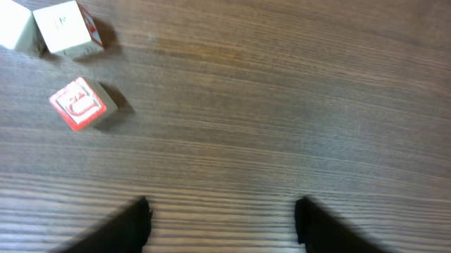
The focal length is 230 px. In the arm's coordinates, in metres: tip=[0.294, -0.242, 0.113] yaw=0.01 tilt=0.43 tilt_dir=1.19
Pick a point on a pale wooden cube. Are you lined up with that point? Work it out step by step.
Pale wooden cube: at (65, 21)
Where the gripper would land: (202, 154)
Offset right in the picture: about -0.101 m
Offset up in the picture: about 0.105 m
Picture right, in the arm's axes = (cos(yaw), sin(yaw)) = (cos(0.01), sin(0.01)) = (1.000, 0.010)
Picture up, in the arm's axes = (-sin(yaw), cos(yaw)) = (-0.010, 1.000)
Move = offset right * picture right + offset up * picture up = -0.101 * (1.000, 0.010) + 0.105 * (-0.010, 1.000) = (-0.102, 0.104) m
New position = tip + move = (0.294, -0.242) + (-0.102, 0.104) = (0.192, -0.138) m
Length of the move = sqrt((-0.102)^2 + 0.104^2) = 0.146 m
Lined up (within 0.02 m)? 0.146 >= 0.02, so no
